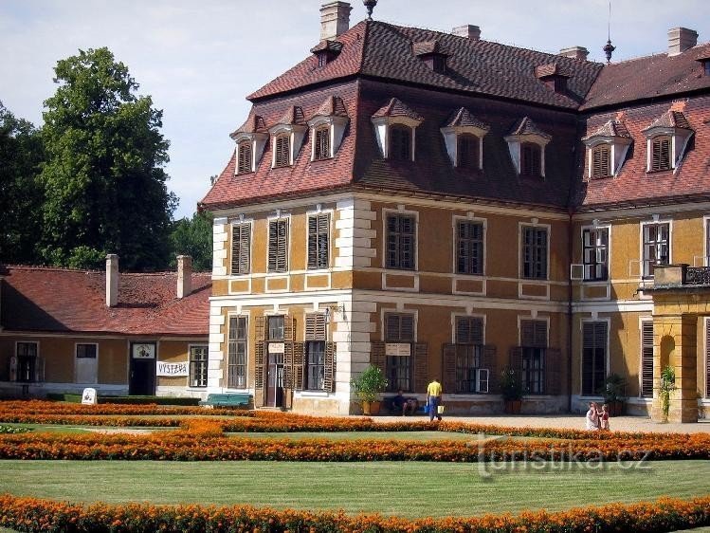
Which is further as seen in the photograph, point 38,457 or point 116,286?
point 116,286

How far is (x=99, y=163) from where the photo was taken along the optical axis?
2916 inches

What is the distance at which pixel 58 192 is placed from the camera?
73.4m

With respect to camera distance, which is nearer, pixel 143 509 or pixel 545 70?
pixel 143 509

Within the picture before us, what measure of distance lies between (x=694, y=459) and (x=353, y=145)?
21.7 metres

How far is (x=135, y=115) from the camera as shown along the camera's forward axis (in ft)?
243

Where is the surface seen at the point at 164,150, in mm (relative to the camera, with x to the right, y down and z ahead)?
(-10386, -6330, 77253)

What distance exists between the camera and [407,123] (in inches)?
1933

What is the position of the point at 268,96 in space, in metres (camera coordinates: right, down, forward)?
(-3.30, -6.51, 54.22)

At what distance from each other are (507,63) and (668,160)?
8.73 metres

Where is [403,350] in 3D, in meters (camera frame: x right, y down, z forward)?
(1.67, 2.90, 48.97)

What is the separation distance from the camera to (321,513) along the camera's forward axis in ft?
60.4

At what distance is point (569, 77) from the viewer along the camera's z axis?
5593cm

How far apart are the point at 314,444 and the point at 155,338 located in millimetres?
35380

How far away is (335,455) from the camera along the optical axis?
92.0ft

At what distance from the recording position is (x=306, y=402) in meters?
49.7

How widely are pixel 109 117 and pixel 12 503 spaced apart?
57.2 m

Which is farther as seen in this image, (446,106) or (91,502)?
(446,106)

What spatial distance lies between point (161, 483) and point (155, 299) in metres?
44.2

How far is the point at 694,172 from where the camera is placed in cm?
4834

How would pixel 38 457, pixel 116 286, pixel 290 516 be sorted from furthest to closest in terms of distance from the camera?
1. pixel 116 286
2. pixel 38 457
3. pixel 290 516

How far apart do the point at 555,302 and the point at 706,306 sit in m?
9.58

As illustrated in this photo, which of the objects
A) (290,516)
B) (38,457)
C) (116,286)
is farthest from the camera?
(116,286)
